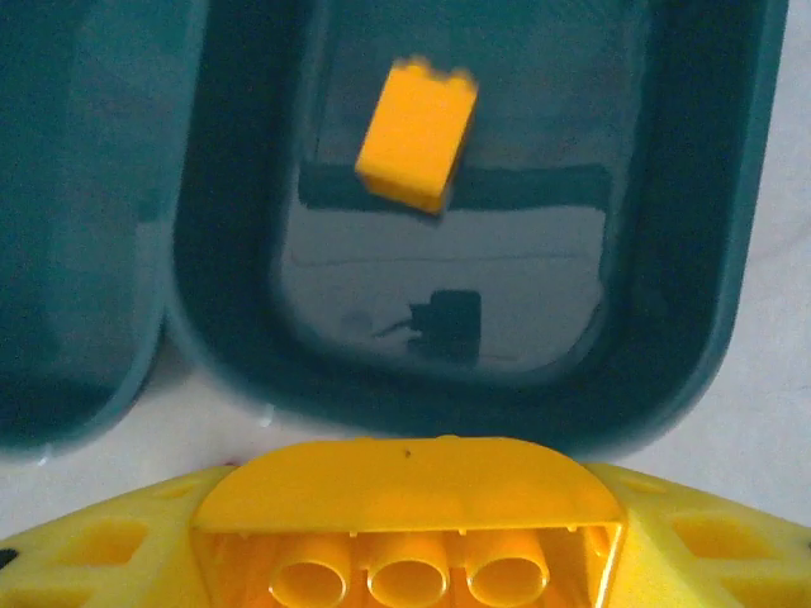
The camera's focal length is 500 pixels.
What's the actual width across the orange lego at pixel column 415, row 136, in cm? 3.2 centimetres
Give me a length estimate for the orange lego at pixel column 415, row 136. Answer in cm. 4.7 centimetres
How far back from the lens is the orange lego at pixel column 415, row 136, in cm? 17.0 centimetres
